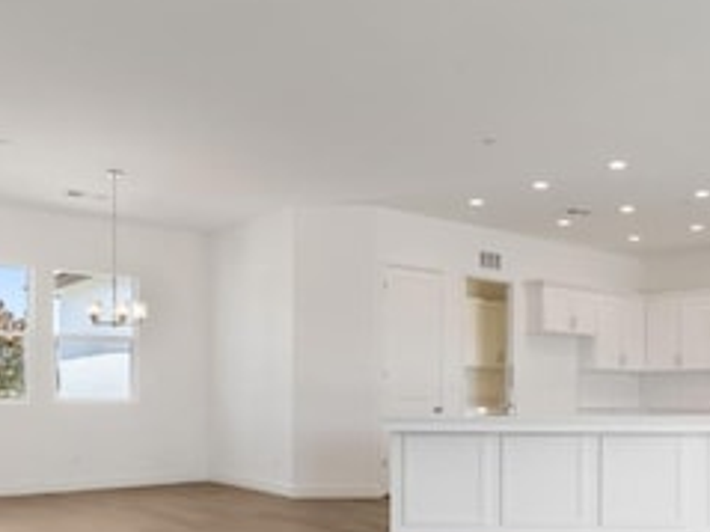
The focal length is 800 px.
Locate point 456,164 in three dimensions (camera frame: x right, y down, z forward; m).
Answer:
(0.92, -0.84, 7.08)

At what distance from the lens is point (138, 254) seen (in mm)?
10197

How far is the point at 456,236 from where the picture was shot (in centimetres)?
946

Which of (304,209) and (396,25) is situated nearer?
(396,25)

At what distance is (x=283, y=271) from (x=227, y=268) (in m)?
1.48

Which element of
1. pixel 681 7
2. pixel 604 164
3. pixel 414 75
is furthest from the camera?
pixel 604 164

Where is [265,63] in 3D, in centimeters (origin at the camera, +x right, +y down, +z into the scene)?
(-46, -115, 521)

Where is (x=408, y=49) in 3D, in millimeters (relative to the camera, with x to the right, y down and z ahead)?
(354, -1196, 4834)

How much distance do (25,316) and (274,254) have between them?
2.73 meters

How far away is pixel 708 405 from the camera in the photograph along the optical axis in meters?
10.0

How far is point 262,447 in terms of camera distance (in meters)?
9.10

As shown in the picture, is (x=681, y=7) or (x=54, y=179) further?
(x=54, y=179)

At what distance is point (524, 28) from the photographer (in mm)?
4437

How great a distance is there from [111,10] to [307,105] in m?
1.50

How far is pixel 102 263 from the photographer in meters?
10.00

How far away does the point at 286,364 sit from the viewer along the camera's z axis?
28.5 feet

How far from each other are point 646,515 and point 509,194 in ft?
11.9

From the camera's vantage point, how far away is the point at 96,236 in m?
9.99

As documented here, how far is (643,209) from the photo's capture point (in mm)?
8344

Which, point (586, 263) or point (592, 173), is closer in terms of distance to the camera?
point (592, 173)

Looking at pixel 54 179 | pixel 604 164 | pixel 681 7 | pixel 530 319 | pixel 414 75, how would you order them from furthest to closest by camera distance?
pixel 530 319 > pixel 54 179 > pixel 604 164 > pixel 414 75 > pixel 681 7

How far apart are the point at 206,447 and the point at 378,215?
376 cm

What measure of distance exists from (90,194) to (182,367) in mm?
2441
